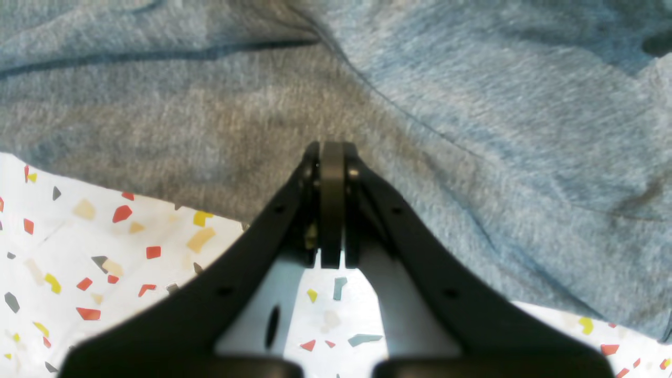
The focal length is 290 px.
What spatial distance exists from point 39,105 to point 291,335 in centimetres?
17.6

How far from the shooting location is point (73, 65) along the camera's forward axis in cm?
13.5

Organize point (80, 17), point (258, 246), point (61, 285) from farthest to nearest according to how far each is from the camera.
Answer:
point (61, 285)
point (80, 17)
point (258, 246)

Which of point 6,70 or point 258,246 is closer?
point 258,246

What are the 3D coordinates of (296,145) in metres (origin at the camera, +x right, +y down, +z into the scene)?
(-0.020, -0.022, 0.143)

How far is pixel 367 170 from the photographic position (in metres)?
0.098

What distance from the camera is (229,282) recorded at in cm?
5.8

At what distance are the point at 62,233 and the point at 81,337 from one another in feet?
0.206

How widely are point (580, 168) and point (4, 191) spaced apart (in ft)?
0.984

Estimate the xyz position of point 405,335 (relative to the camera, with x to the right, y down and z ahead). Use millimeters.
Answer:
(16, 35, 69)

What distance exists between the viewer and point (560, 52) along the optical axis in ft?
0.444

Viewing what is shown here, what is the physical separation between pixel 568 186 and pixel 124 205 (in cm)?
22.9

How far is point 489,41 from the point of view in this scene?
133 millimetres

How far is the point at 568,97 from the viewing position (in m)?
0.138

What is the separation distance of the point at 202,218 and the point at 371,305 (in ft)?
0.344

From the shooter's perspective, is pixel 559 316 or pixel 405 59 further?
pixel 559 316

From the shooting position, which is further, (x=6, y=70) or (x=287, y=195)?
(x=6, y=70)

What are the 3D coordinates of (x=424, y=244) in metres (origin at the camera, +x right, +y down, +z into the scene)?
(0.021, 0.013, 0.070)

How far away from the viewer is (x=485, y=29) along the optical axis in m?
0.129

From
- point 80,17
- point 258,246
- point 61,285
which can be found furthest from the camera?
point 61,285

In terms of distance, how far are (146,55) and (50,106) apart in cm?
5.6

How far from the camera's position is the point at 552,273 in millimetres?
143

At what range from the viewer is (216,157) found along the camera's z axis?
0.139 meters
